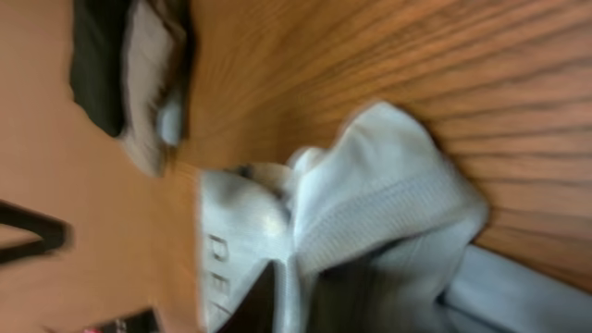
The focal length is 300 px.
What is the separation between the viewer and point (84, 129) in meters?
0.707

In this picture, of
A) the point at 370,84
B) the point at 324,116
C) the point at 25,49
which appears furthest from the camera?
the point at 25,49

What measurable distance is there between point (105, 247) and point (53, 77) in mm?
430

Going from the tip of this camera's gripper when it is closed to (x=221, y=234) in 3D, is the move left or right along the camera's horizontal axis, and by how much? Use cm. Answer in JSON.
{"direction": "left", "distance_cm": 3.6}

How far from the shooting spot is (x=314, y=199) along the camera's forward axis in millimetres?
103

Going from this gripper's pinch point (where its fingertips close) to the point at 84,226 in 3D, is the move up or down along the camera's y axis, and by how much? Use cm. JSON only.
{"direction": "down", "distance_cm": 11.8}

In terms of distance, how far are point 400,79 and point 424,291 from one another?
0.083 metres

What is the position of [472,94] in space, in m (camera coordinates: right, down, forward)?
(0.061, -0.024, 0.102)

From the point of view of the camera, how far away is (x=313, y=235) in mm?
96

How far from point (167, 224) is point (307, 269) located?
55.2 centimetres

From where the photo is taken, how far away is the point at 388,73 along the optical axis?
0.429 feet

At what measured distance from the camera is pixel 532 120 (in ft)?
0.288

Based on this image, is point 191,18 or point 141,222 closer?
point 191,18

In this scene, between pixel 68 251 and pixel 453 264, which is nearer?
pixel 453 264

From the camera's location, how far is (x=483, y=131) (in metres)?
0.099

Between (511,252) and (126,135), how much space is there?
0.515 metres

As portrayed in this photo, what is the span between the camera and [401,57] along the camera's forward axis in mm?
125

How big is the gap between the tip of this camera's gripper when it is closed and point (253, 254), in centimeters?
5.0

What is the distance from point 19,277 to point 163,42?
725mm

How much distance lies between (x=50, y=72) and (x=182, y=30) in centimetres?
50.0

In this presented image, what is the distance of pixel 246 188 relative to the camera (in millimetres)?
157

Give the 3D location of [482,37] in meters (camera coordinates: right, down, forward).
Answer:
(0.063, -0.042, 0.099)

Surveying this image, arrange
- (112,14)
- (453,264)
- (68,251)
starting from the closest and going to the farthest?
1. (453,264)
2. (112,14)
3. (68,251)

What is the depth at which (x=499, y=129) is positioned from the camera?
95 mm

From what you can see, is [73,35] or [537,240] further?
[73,35]

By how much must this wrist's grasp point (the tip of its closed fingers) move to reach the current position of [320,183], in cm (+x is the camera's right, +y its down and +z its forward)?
(1.0, -2.8, 1.0)

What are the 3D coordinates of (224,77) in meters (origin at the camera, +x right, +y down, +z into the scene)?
(-0.069, -0.088, 0.299)
